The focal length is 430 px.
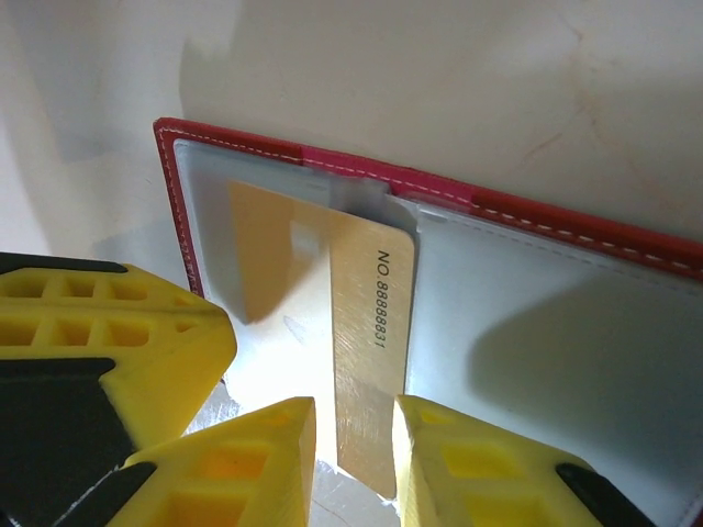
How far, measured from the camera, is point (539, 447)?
68mm

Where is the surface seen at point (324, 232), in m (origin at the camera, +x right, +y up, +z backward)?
(-0.006, 0.007, -0.099)

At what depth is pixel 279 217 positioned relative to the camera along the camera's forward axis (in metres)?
0.106

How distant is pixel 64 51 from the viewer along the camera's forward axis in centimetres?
15.9

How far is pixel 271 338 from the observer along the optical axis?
0.130 metres

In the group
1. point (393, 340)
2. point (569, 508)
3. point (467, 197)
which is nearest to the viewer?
point (569, 508)

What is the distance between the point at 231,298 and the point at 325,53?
0.080 metres

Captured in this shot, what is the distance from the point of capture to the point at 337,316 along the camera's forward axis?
108 millimetres

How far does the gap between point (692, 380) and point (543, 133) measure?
43 mm

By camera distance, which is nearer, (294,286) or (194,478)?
(194,478)

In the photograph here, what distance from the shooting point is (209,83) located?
112 millimetres

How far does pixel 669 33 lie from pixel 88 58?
0.169 meters

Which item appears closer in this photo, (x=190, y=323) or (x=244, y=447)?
(x=244, y=447)

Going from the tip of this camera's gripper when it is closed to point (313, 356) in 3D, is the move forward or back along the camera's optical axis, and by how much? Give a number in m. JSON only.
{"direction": "forward", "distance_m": 0.027}

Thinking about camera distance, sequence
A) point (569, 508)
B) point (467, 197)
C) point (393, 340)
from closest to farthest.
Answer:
point (569, 508) < point (467, 197) < point (393, 340)

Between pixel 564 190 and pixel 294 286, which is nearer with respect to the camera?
pixel 564 190

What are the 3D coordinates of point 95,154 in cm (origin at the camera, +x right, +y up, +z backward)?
(-10.7, 4.6, -17.9)

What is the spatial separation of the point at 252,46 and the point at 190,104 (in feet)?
0.110

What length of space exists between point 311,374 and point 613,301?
83 millimetres

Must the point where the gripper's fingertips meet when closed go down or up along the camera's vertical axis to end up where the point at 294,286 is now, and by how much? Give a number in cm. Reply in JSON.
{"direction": "up", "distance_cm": 2.8}

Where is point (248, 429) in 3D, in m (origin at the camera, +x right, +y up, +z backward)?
(-0.017, -0.028, -0.074)

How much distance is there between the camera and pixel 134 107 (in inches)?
5.61

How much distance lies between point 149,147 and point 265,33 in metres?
0.074

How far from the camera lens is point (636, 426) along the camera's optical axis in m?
0.073

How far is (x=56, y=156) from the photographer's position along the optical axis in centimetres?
21.1

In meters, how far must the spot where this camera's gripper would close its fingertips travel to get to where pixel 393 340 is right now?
0.019

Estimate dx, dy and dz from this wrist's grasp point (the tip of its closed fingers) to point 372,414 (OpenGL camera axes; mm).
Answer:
(5, -7, -22)
